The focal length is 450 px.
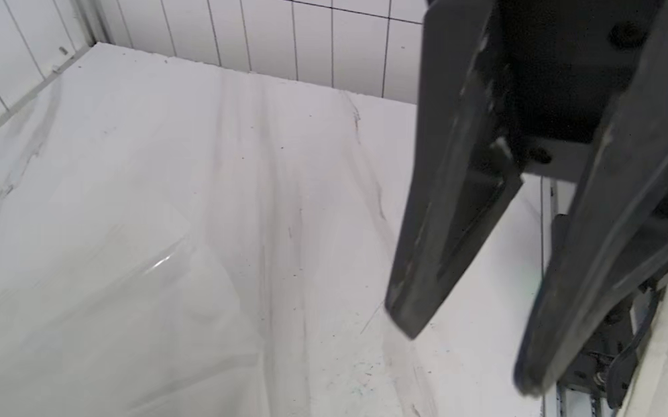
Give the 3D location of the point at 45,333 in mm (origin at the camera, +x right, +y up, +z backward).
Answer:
(-260, -107, -407)

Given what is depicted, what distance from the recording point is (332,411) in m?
0.366

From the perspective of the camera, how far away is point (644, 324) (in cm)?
40.5

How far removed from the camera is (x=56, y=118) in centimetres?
60.4

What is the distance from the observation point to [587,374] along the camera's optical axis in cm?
38.2

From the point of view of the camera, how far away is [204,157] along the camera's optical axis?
22.22 inches

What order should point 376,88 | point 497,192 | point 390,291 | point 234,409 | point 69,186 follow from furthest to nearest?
point 376,88
point 69,186
point 234,409
point 497,192
point 390,291

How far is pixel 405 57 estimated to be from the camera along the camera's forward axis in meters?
0.657

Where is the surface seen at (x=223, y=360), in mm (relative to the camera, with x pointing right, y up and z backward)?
(-97, -127, -393)

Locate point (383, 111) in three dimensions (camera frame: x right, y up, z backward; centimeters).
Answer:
(7.0, 12.2, -63.0)

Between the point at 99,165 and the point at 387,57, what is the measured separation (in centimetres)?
40.7

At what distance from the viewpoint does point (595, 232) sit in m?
0.085

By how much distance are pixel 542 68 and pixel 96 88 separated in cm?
66.3

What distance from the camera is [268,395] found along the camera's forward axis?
374 mm

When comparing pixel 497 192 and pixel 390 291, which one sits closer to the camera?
pixel 390 291

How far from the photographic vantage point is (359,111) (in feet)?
2.064

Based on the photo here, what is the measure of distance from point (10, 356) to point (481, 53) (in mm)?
450

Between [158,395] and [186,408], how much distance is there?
0.090ft

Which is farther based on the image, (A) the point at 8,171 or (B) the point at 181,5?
(B) the point at 181,5

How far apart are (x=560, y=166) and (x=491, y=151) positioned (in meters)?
0.029

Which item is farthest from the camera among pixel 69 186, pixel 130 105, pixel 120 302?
pixel 130 105

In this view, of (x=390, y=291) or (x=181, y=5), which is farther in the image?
(x=181, y=5)

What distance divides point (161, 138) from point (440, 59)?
53.1 cm
